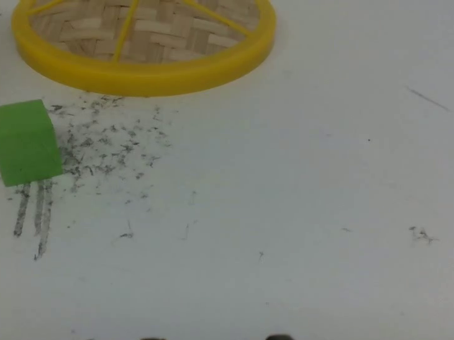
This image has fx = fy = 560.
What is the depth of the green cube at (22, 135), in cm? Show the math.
Actual size ~ 4.4 cm
Opposite edges: (14, 104), (34, 181)
Size in the image = sqrt((34 - 14)**2 + (181 - 104)**2) = 80 px
Depth = focal length * actual size / size in the image = 560 * 4.4 / 80 = 30.8 cm
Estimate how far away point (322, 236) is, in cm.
28.9
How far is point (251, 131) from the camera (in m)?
0.36
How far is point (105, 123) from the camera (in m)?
0.36
